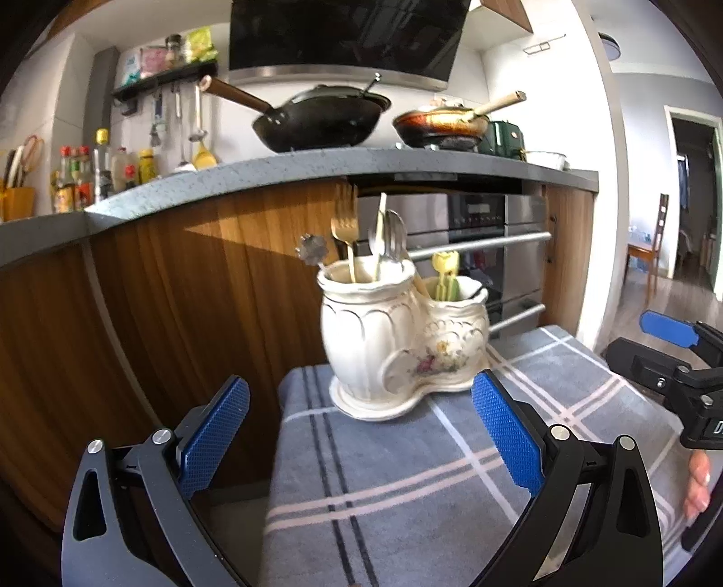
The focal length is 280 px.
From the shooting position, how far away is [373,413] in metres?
0.253

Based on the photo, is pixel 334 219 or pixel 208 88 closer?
pixel 334 219

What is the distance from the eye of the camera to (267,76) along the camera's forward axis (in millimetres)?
692

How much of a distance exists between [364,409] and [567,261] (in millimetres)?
914

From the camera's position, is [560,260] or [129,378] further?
[560,260]

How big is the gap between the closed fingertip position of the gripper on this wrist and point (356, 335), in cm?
8.9

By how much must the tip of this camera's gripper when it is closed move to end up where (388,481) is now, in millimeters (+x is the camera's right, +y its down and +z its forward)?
(23, 120, 68)

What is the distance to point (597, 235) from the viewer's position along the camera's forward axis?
2.624 ft

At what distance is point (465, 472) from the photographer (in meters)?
0.194

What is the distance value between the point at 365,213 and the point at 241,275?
231 mm

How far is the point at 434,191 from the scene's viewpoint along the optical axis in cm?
53.4

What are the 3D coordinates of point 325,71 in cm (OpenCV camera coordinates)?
(-13.0, -81.5, 74.7)

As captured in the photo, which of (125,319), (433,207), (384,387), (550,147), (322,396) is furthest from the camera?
(550,147)

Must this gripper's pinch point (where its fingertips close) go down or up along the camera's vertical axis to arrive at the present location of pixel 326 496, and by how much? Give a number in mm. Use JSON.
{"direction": "down", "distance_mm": 130}

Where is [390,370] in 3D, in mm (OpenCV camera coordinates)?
(24, 61, 230)

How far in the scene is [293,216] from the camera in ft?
1.371

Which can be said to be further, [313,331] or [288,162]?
[313,331]

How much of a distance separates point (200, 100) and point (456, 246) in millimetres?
918

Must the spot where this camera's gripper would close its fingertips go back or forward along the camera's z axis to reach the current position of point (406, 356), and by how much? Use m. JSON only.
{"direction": "forward", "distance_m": 0.099}

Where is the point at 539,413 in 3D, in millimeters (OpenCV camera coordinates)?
(192, 124, 237)

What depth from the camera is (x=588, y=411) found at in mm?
213

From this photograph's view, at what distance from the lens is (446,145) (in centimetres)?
72.3

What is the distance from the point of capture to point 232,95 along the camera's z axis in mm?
383

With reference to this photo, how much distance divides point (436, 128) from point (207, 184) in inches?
25.36

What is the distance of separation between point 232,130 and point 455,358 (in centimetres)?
97.3

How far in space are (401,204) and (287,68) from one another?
735 mm

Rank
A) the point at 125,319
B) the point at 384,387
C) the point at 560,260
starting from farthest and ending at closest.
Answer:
the point at 560,260 > the point at 125,319 > the point at 384,387
